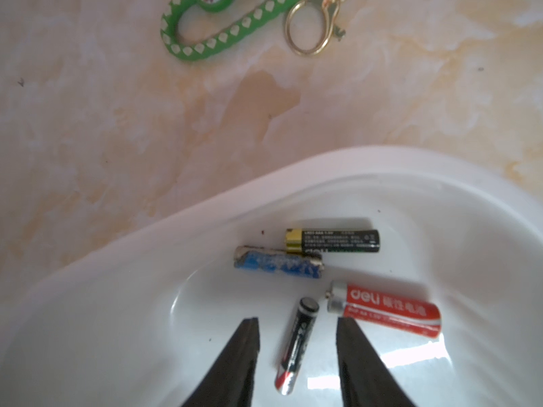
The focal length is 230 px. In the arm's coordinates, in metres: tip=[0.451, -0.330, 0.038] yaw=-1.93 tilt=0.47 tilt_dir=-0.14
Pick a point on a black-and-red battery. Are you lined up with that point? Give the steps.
Black-and-red battery: pixel (296, 345)
Going straight down, the gripper lands at: (299, 309)
Gap right in the image: about -0.002 m
Gap up in the image: about -0.017 m
Image right, in the arm's axes = (cos(yaw), sin(yaw)) = (cos(-1.93), sin(-1.93)) = (-0.352, -0.936)
Image up, in the arm's axes = (-sin(yaw), cos(yaw)) = (0.936, -0.352)
Move = gap right * image right + gap up * image up = -0.002 * (-0.352, -0.936) + (-0.017) * (0.936, -0.352) = (-0.015, 0.008) m
New position = tip + move = (0.451, -0.330) + (-0.015, 0.008) = (0.436, -0.322) m
Distance to move = sqrt((-0.015)^2 + 0.008^2) = 0.017 m
Lined up (within 0.02 m)? 0.017 < 0.02, so yes
